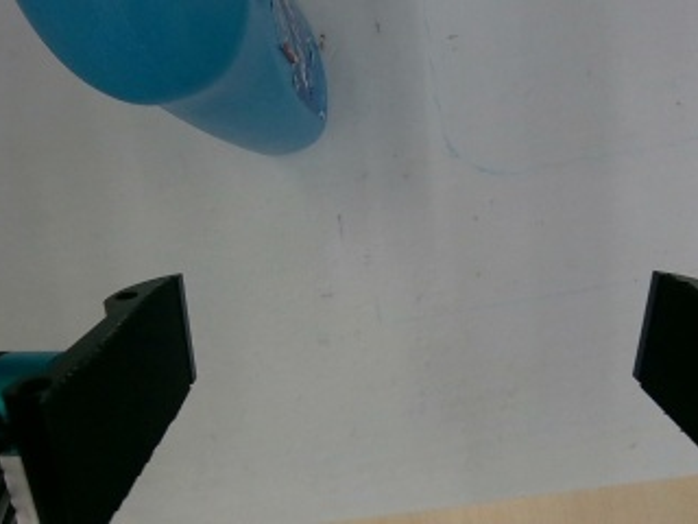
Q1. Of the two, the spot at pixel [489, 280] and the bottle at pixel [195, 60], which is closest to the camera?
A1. The bottle at pixel [195, 60] is closer.

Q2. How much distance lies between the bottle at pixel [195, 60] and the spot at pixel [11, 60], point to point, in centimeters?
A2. 23cm or so.

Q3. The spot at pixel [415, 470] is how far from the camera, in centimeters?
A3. 28cm or so.

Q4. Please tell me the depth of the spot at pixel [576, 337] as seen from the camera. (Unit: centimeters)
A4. That's 27cm.

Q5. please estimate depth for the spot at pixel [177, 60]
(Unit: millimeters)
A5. Roughly 104mm from the viewpoint.

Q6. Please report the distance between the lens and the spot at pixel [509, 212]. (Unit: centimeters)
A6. It's about 26cm away.

